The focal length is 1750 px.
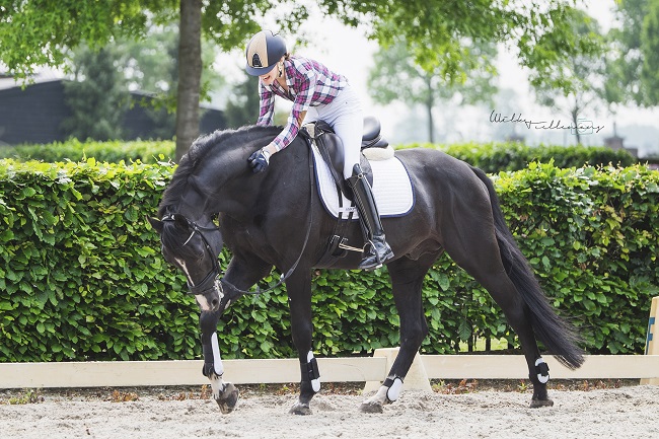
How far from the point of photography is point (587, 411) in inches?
474

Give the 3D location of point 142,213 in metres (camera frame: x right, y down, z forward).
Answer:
(-1.47, -0.05, 13.75)

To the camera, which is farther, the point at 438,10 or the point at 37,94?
the point at 37,94

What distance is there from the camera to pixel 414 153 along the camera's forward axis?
12625 millimetres

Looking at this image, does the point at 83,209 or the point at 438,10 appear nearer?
the point at 83,209

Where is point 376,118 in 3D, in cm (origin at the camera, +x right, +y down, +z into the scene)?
(34, -73, 1251)

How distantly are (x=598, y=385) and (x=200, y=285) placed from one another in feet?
19.2

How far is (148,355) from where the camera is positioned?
13969mm

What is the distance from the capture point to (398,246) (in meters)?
11.7

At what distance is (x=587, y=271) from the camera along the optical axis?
51.4 ft

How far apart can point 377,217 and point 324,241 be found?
0.38 m

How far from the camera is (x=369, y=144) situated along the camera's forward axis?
12.2 meters

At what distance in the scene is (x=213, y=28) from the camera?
28297 mm

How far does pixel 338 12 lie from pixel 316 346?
1310 cm

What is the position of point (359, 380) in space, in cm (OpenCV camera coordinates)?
(22, 121, 1312)

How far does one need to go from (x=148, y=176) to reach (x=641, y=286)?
4.92 metres

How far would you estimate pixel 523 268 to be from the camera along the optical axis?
1270 centimetres

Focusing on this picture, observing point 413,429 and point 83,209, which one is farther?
point 83,209

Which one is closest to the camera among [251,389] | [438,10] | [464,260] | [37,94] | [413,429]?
[413,429]

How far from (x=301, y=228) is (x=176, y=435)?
1.70 metres

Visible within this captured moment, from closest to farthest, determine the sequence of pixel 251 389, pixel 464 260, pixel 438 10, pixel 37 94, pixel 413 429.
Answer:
pixel 413 429 → pixel 464 260 → pixel 251 389 → pixel 438 10 → pixel 37 94

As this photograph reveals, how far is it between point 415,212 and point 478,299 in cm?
359

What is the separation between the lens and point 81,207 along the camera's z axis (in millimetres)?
13414
